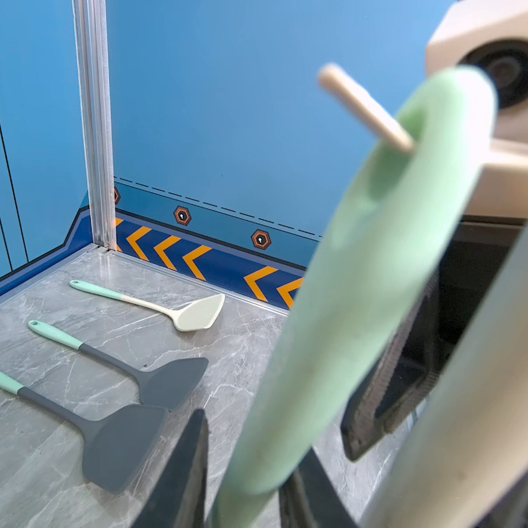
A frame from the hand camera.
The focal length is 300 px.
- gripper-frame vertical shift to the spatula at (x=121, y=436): 27 centimeters down.
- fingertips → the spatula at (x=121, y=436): 36 centimeters.
